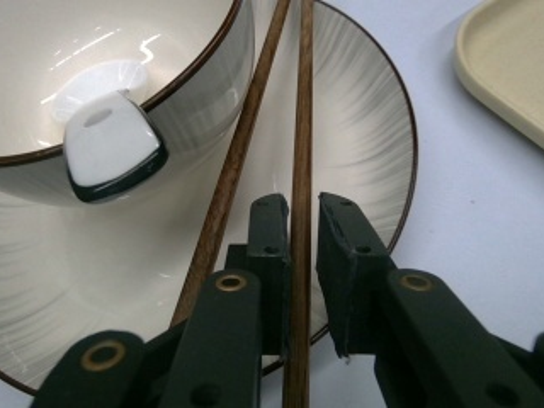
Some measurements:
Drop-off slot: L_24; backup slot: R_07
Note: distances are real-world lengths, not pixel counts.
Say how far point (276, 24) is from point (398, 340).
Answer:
13.2 cm.
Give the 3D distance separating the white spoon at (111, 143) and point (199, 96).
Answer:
3.8 cm.
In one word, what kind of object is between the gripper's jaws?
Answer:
Chopstick
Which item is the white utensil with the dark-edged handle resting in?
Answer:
The brown-rimmed bowl
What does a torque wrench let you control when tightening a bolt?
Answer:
It lets you control how much turning force is applied to the bolt.
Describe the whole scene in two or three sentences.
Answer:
A cream plate with a brown rim sits on a white surface, with a matching bowl and two brown wooden chopsticks over it. A white spoon with a dark-edged handle rests in the bowl, and part of a beige dish or tray shows at the top right. The dark jaws of a gripper reach in from the bottom, on either side of one chopstick.
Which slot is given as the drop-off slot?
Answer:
The drop-off slot is L_24.
